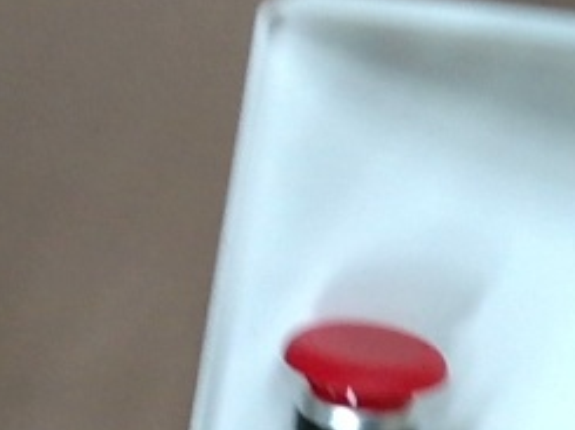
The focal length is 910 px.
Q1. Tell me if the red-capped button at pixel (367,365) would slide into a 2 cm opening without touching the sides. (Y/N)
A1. N.

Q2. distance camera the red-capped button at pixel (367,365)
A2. It's about 7.9 in away.

